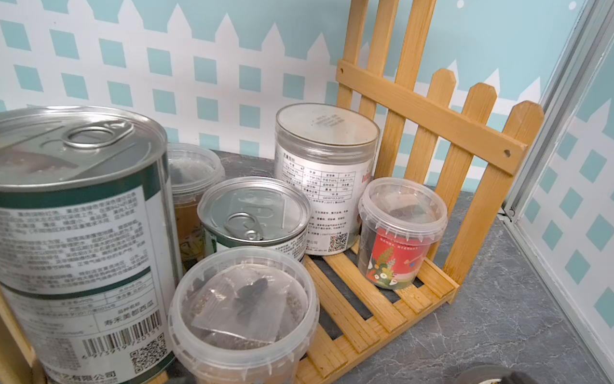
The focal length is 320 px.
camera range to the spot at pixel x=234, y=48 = 47.0 cm
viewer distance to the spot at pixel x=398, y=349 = 24.0 cm
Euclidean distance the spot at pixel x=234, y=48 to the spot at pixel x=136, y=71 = 14.3 cm
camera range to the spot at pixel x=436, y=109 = 26.4 cm
